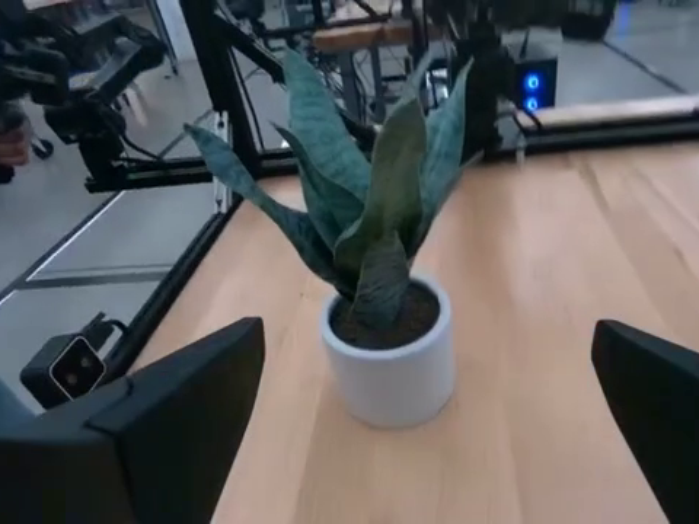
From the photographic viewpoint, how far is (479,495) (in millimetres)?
289

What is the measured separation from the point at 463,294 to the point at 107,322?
33.5 centimetres

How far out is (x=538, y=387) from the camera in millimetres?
345

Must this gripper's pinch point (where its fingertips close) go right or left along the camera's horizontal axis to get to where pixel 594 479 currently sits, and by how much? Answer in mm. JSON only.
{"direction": "right", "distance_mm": 133}

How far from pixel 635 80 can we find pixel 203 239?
142.11 inches

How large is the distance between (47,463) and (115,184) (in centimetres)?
85.1

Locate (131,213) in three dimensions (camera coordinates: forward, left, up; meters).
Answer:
(2.796, 1.229, 0.278)

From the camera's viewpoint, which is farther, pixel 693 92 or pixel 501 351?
pixel 693 92

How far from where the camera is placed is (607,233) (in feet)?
1.590

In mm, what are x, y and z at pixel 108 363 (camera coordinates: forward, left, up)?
(441, 214, -90)

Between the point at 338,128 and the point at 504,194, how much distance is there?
0.336 meters

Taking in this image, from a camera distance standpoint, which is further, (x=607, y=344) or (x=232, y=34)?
(x=232, y=34)

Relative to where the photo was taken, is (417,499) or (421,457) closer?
(417,499)

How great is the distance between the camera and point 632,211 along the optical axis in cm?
51.0

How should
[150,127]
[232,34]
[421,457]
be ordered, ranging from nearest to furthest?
[421,457] < [232,34] < [150,127]

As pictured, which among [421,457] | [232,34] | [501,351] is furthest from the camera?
[232,34]

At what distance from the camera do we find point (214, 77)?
2.213 ft

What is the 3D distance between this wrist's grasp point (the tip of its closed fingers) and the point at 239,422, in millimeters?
45

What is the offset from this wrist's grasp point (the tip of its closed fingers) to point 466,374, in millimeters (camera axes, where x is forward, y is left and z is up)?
(261, -73, -71)

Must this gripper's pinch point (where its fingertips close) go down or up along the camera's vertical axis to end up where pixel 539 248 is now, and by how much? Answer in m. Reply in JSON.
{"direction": "up", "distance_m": 0.032}

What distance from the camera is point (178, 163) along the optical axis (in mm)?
820

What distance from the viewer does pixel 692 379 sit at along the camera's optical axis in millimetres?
72

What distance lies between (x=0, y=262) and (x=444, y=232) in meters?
2.750

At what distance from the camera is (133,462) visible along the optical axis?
2.53 inches

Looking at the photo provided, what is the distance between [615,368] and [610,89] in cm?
369.9

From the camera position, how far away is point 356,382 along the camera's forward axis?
0.323 metres

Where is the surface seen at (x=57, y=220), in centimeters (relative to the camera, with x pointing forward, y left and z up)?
(286.5, 167.5, 24.0)
